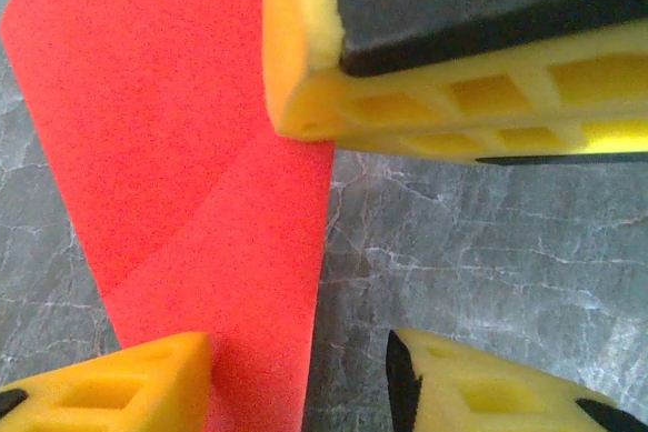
Which way should I jog the tool to line it up with the red paper located at (187, 263), left or right?
Answer:
left
How far does the arm still need to advance before the fingertips are even with the red paper located at (187, 263) in inches?
Answer:
0.7
